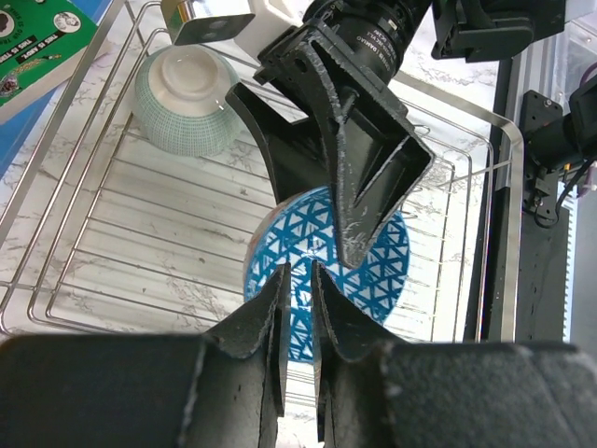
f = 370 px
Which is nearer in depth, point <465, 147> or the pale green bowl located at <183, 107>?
pale green bowl located at <183, 107>
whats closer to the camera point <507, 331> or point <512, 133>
point <507, 331>
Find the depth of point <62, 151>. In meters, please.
0.350
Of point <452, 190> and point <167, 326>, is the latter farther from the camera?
Nope.
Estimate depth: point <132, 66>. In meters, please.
0.389
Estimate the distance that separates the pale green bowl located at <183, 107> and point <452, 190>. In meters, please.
0.346
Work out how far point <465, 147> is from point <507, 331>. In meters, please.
0.272
